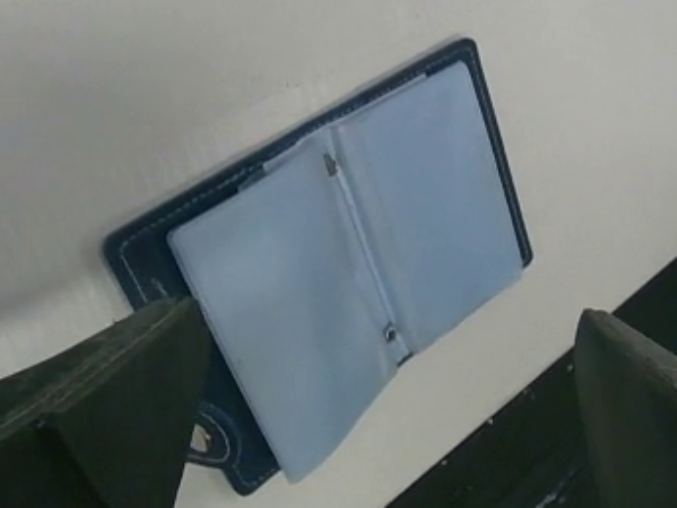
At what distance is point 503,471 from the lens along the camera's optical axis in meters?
0.355

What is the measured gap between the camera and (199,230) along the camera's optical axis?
0.226 metres

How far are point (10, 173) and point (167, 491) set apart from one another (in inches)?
4.47

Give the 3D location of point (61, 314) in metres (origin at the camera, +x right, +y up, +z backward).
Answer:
(-0.077, -0.017, -0.223)

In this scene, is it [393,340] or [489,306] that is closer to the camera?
[393,340]

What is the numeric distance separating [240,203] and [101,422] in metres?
0.133

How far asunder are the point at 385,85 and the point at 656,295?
0.733ft

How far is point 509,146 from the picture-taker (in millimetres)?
320

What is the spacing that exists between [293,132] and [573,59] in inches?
5.98

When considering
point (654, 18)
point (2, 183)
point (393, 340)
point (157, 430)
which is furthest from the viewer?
point (654, 18)

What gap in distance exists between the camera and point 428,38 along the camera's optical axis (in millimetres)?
285

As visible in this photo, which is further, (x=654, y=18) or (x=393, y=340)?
(x=654, y=18)

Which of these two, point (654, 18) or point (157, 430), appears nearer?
point (157, 430)

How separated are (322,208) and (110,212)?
6.8 cm

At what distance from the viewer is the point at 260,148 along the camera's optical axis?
251mm

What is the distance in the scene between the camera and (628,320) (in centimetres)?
39.5

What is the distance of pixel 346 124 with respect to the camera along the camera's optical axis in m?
0.264

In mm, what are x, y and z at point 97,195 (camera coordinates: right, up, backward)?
(-68, 17, -224)

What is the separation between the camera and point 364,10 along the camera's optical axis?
10.47 inches

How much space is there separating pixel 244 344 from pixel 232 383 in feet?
0.061

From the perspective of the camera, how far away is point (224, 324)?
0.763ft

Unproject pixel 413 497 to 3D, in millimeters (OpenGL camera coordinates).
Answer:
(32, -102, -322)

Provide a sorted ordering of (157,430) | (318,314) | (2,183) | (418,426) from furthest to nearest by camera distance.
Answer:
1. (418,426)
2. (318,314)
3. (2,183)
4. (157,430)
